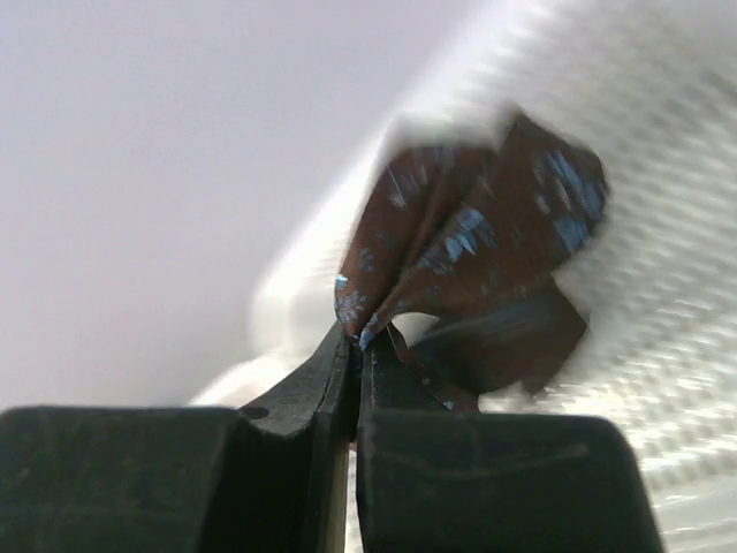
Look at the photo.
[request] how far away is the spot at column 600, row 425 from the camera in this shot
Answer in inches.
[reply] 1.3in
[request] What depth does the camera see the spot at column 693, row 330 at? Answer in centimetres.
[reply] 22.5cm
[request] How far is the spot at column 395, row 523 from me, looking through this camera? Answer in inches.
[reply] 1.2in
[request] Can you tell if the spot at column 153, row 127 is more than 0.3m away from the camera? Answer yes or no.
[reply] No
